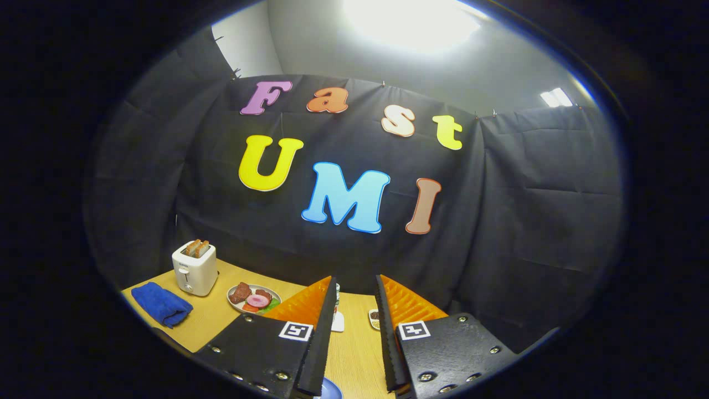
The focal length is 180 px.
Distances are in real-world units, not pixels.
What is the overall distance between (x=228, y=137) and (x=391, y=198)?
2.751 feet

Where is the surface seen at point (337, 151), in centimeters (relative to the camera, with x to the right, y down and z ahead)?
(-8.4, -26.4, 71.5)

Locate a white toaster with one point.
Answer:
[194, 269]

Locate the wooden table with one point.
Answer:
[354, 354]

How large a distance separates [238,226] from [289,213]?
10.08 inches

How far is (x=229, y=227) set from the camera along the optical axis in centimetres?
65.6

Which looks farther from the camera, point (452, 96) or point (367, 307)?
point (452, 96)

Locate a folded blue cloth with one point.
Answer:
(162, 303)

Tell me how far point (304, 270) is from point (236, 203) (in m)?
0.444

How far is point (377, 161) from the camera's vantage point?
2.415 ft

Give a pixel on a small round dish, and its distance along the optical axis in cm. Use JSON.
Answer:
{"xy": [374, 318], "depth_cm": 54.8}

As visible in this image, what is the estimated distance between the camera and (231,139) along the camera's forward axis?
649 mm

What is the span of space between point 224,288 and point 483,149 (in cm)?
139.7

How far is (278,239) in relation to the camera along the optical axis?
0.688 meters

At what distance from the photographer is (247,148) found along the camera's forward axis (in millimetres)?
663

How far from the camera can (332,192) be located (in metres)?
0.715

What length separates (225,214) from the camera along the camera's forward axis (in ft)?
2.140

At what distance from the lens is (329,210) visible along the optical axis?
716 millimetres

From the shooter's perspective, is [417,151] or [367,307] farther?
[417,151]

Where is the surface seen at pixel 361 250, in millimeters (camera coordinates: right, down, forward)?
(16, 207, 735)
